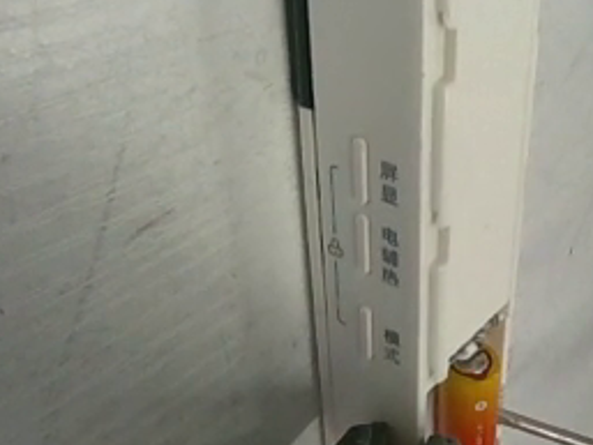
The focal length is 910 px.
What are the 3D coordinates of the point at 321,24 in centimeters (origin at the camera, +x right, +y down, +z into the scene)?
(0.4, -2.4, 11.8)

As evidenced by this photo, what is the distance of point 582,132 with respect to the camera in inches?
8.32

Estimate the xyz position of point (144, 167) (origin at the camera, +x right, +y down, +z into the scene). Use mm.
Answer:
(-17, -6, 110)

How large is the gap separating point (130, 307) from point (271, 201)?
0.086ft

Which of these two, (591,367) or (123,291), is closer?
(123,291)

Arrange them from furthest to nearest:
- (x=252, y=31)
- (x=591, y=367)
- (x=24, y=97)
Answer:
(x=591, y=367) → (x=252, y=31) → (x=24, y=97)

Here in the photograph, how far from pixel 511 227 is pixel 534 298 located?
0.276 ft

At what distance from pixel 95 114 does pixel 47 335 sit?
0.98 inches

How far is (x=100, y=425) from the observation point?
0.116m

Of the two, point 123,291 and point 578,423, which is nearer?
point 123,291

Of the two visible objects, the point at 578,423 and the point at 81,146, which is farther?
the point at 578,423

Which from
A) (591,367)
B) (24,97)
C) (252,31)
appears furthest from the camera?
(591,367)

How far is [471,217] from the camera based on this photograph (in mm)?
130

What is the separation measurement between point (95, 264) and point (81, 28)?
0.026 metres

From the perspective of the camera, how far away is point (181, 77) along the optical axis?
4.35 inches

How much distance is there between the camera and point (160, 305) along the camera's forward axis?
118mm

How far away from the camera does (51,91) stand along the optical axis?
0.320ft

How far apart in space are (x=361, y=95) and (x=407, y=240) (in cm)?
2.0

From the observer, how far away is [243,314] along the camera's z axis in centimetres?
13.2

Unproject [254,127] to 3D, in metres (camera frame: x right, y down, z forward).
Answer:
(-0.005, -0.012, 0.123)

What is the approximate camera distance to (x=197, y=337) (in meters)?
0.125

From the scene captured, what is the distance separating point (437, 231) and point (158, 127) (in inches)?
1.55

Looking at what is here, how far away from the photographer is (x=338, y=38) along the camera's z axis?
0.382ft
